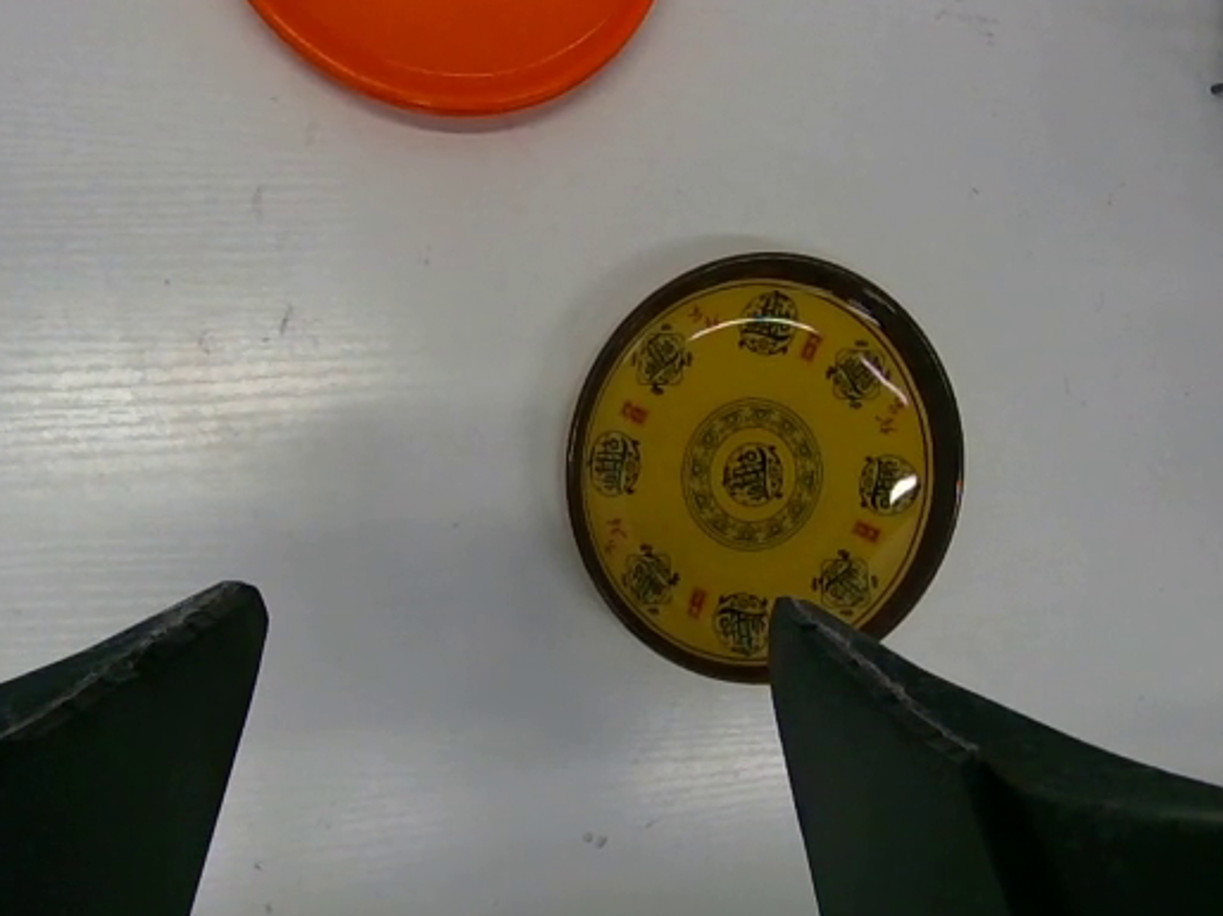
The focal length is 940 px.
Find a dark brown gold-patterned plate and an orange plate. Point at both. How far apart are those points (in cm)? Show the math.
Dark brown gold-patterned plate: at (767, 446), depth ≈ 33.9 cm
Orange plate: at (455, 22), depth ≈ 30.1 cm
Difference in the image plane ≈ 17.3 cm
Depth difference = 33.9 - 30.1 = 3.8 cm
Straight-line distance = sqrt(difference in the image plane^2 + depth difference^2) = sqrt(17.3^2 + 3.8^2) = 17.7 cm
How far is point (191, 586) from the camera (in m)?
0.301
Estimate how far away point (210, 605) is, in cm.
13.4
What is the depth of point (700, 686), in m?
0.344
